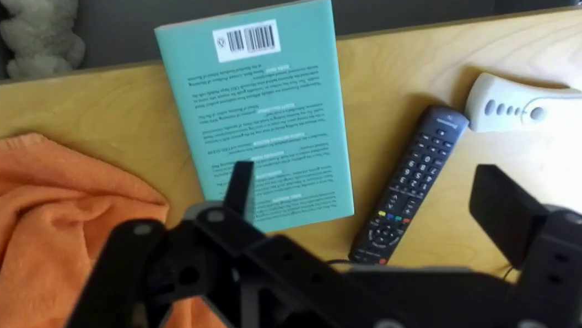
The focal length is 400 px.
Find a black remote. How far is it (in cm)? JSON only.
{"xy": [410, 181], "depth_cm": 44.7}
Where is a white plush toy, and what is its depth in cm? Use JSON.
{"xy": [41, 16], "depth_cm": 51.1}
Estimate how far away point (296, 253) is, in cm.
9.2
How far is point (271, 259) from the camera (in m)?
0.09
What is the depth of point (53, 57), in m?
0.54
